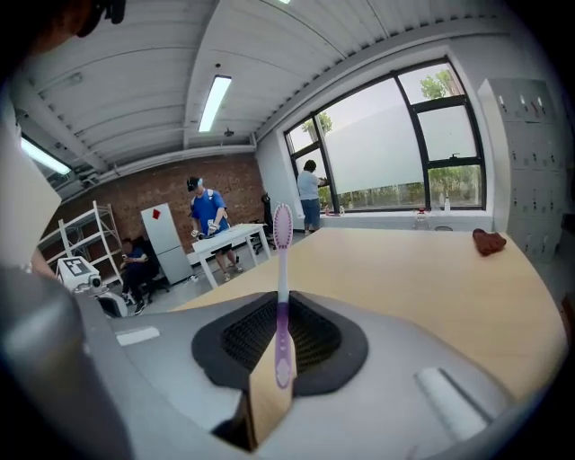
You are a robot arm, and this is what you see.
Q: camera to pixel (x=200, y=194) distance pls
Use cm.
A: 155.7 centimetres or so.
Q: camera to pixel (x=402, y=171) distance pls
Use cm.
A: 157.6 centimetres or so.
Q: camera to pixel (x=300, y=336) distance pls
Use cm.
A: 7.0 centimetres or so.
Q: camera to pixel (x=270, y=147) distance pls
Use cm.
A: 305.2 centimetres or so.
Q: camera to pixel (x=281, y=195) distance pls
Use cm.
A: 336.9 centimetres or so.
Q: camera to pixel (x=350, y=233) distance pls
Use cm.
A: 68.5 centimetres or so.
